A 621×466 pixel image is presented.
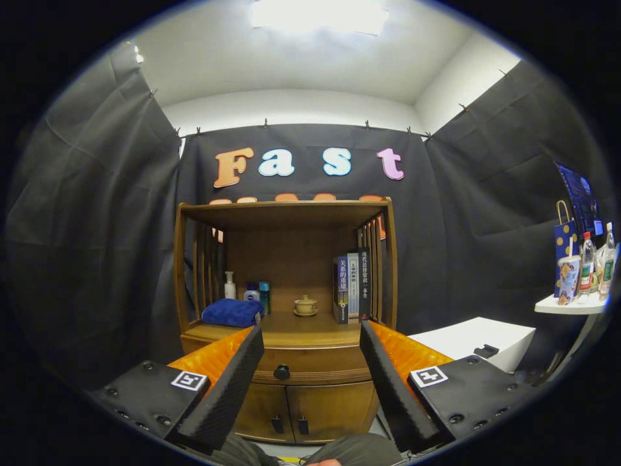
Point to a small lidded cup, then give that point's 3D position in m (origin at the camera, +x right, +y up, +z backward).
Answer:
(306,306), at (-0.016, -0.316, -0.753)

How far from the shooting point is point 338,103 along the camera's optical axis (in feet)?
7.975

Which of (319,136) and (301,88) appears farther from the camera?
(301,88)

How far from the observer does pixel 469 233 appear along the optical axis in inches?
51.01

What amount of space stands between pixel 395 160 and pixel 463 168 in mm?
648

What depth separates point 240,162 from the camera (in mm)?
1562

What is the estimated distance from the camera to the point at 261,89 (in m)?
2.452

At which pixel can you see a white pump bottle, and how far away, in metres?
[228, 285], 0.805 metres

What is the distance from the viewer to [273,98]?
2364mm

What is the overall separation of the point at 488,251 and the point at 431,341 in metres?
0.965

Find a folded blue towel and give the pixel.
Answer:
(230, 312)

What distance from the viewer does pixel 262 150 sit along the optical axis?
1617mm

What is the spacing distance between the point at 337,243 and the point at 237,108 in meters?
2.642

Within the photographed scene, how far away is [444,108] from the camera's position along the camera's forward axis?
6.121ft

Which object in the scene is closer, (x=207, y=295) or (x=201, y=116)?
(x=207, y=295)

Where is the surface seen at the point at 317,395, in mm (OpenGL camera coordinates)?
(18, -482, -390)

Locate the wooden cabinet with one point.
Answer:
(285, 324)

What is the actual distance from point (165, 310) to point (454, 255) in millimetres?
2152

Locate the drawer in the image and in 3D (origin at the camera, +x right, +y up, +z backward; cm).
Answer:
(306, 367), at (-1.2, -39.9, -44.7)

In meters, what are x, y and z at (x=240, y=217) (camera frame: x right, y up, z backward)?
(-0.232, 0.061, -0.673)

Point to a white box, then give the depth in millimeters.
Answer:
[475, 340], 518 millimeters

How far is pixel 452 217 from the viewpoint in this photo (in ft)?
4.958

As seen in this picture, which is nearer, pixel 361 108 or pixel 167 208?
pixel 167 208
